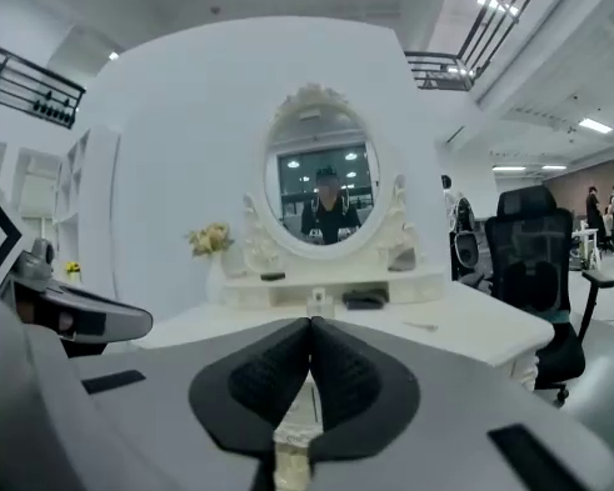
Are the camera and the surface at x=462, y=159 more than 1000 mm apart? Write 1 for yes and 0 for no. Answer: 1
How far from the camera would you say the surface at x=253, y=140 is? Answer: 73.1 cm.
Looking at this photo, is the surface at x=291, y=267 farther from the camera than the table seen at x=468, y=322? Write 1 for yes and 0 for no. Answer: 1
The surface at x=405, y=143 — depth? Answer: 62.2 cm.
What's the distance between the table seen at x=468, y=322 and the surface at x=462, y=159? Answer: 423.7 cm.
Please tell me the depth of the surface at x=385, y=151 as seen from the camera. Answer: 63.8 cm.
